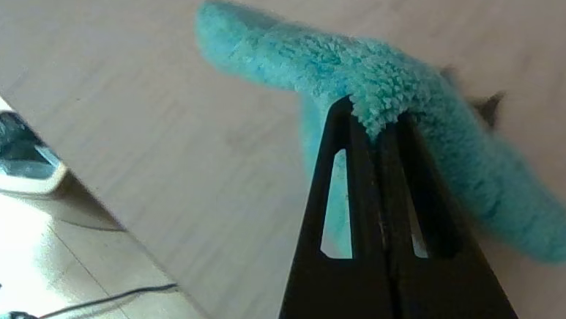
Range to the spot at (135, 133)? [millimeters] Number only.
258
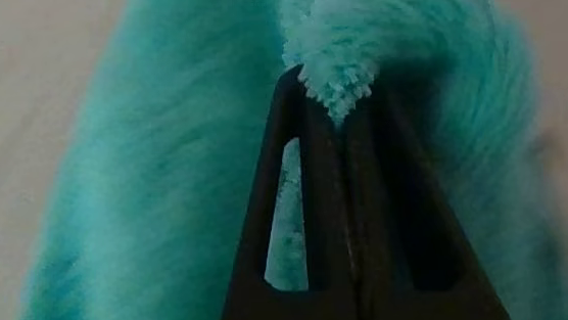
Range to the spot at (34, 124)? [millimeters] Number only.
146
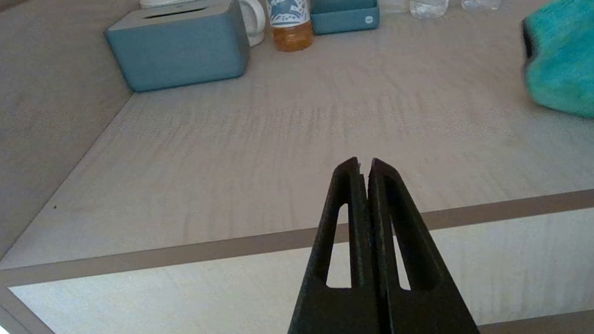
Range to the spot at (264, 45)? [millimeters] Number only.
621
